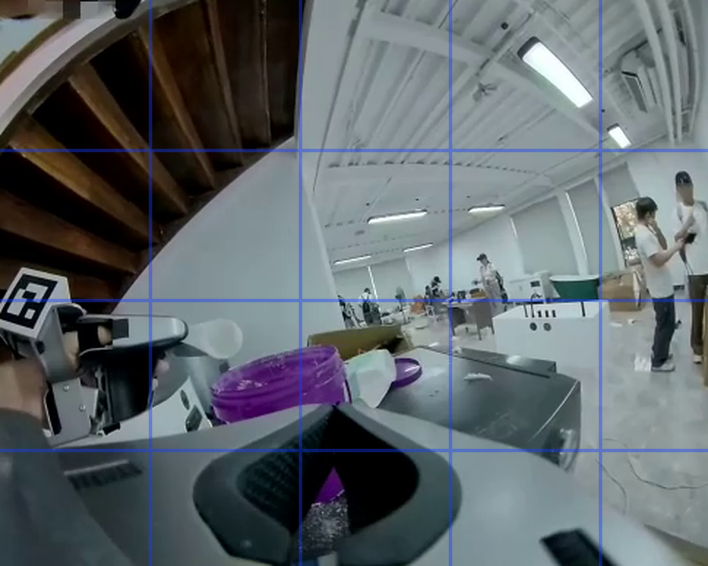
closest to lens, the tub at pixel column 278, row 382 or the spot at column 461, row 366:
tub at pixel column 278, row 382
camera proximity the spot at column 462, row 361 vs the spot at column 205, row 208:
spot at column 462, row 361
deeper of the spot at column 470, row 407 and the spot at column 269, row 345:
spot at column 269, row 345
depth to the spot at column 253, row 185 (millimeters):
1523
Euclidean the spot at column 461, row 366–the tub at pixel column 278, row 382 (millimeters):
459
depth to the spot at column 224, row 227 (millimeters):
1413
